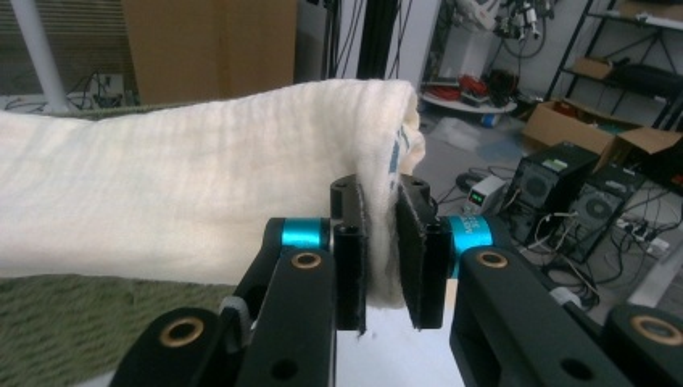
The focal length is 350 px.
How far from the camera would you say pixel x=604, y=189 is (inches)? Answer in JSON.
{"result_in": 52}

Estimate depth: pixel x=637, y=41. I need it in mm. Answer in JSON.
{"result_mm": 2381}

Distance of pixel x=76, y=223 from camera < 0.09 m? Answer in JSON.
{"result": false}

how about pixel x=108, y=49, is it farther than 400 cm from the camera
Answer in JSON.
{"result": false}

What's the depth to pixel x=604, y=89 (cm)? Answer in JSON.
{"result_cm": 256}

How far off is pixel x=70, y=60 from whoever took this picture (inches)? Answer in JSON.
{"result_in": 85}

